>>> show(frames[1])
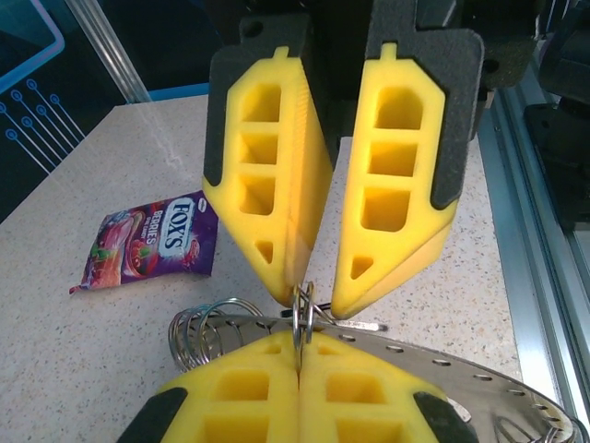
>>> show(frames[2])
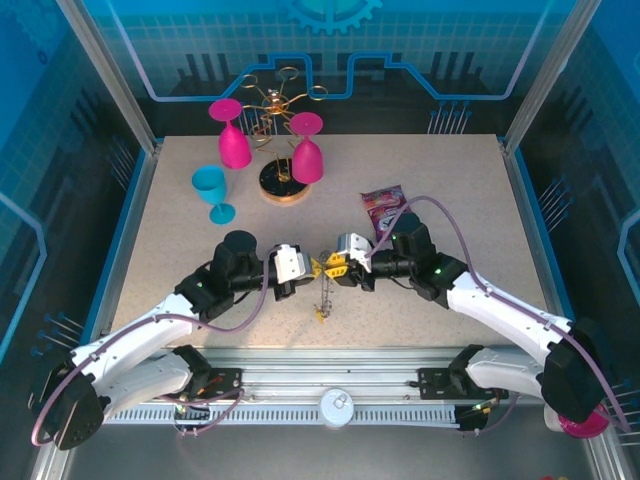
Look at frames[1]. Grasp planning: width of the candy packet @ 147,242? 149 mm
